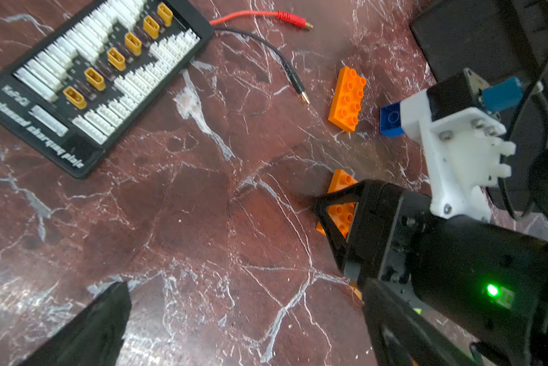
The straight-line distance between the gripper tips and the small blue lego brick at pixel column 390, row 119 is 27.8 cm.
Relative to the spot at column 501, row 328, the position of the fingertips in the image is higher.
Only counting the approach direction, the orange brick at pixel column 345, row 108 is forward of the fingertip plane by 19.4 cm.
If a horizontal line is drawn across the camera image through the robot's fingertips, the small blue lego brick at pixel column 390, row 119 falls above it.
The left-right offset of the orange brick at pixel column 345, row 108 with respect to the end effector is 11.0 cm right.
